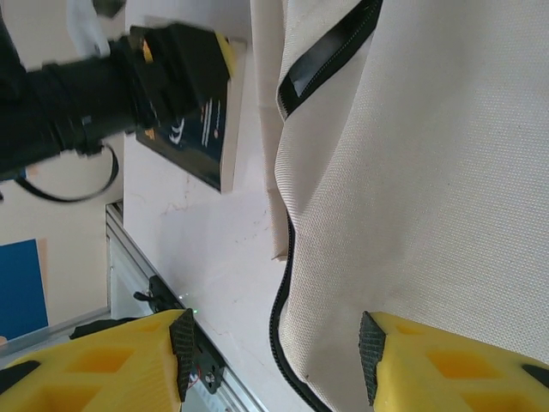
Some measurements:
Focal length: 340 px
Q1. As the camera sees it, are both 'the gripper isn't left of the book' and 'the book isn't right of the gripper' true?
A1. yes

Q2. From the camera's view, which way should the gripper move to reach the book: right or left?
A2. left

